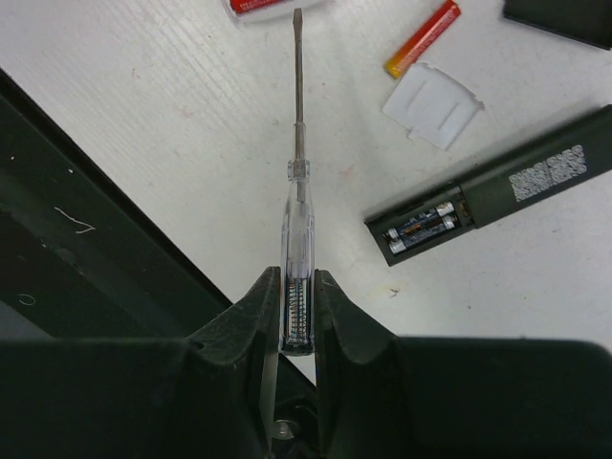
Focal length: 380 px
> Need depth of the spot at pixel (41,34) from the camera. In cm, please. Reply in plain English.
From the lens, the spot at pixel (41,34) is about 19.5 centimeters away.
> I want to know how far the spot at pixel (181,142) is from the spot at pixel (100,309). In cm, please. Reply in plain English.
The straight-line distance between the spot at pixel (181,142) and the spot at pixel (100,309) is 15.3 centimeters.
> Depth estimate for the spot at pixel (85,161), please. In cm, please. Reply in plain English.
From where the picture was taken, the spot at pixel (85,161) is about 23.2 centimeters away.
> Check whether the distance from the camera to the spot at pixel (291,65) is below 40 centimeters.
Yes.
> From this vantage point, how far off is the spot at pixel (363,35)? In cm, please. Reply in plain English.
In this image, the depth of the spot at pixel (363,35) is roughly 19.5 centimeters.
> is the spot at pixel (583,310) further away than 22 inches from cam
No.
